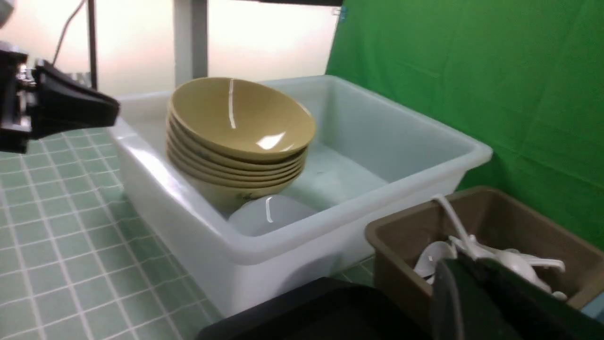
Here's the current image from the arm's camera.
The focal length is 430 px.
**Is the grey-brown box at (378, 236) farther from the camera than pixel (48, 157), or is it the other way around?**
Pixel (48, 157)

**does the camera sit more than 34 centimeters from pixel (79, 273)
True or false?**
True

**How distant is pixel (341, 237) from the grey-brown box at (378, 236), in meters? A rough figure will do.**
0.06 meters

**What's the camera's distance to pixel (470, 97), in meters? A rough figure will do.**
0.73 meters

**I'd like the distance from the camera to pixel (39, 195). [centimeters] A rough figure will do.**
65 centimeters

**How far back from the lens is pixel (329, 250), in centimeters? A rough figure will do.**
52 centimeters

